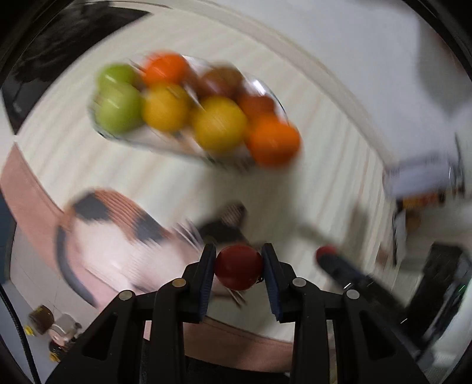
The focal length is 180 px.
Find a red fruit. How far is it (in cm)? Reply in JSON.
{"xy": [238, 266], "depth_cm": 10.3}
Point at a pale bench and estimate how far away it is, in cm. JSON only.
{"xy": [324, 166], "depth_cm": 29.6}
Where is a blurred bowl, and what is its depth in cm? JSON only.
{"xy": [265, 89], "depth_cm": 27.6}
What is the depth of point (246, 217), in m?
0.241
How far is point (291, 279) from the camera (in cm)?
8.1
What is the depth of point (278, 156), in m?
0.185
